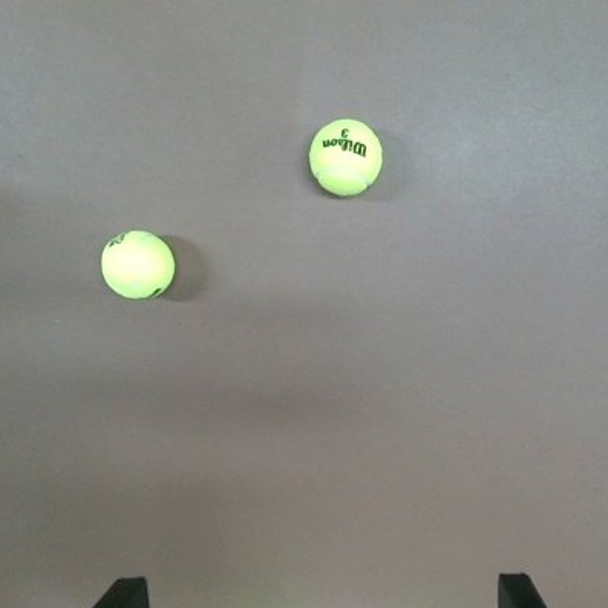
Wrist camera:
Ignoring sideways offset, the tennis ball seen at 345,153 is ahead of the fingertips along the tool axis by 396mm.
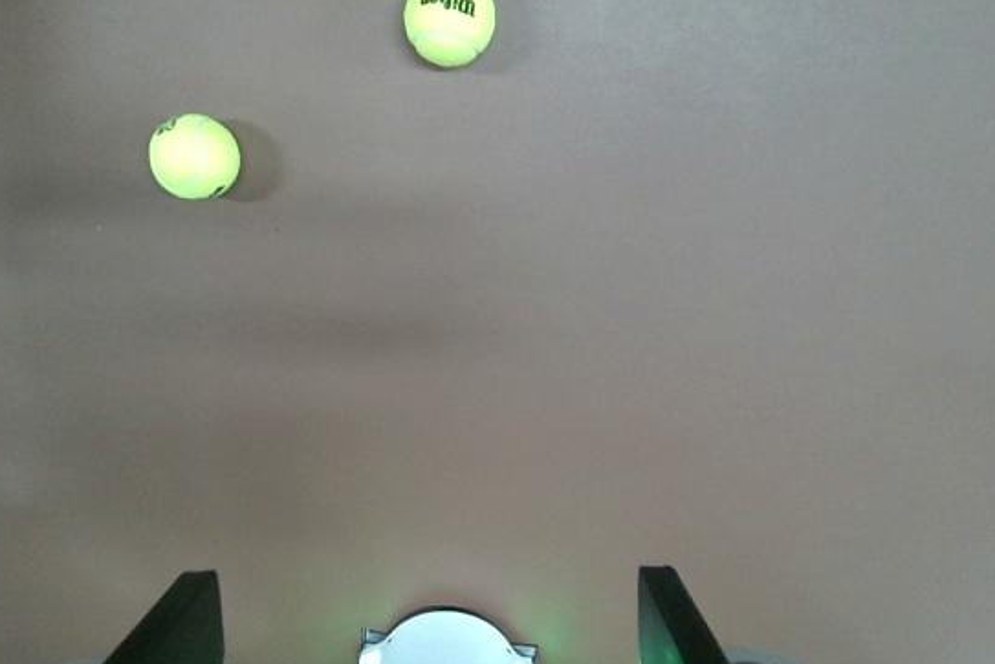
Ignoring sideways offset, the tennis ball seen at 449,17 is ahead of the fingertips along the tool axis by 374mm.
